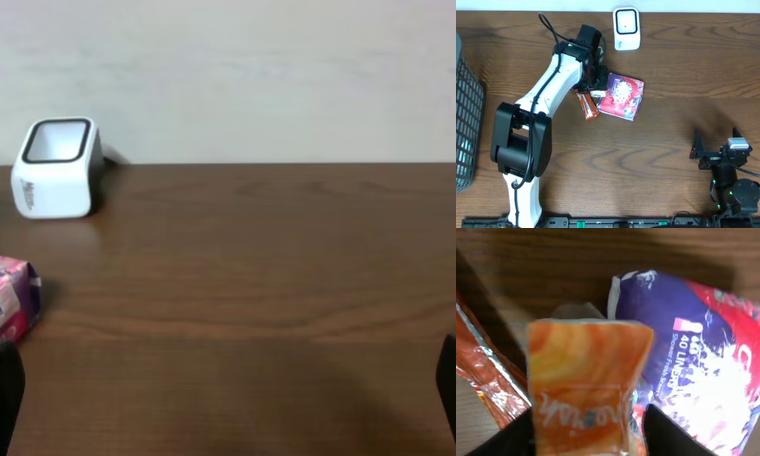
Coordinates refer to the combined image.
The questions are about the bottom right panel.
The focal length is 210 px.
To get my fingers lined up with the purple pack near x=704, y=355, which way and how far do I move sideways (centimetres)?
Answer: 6 centimetres right
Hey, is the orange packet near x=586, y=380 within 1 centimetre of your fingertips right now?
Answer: no
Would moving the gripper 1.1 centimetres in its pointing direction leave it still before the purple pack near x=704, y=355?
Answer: yes
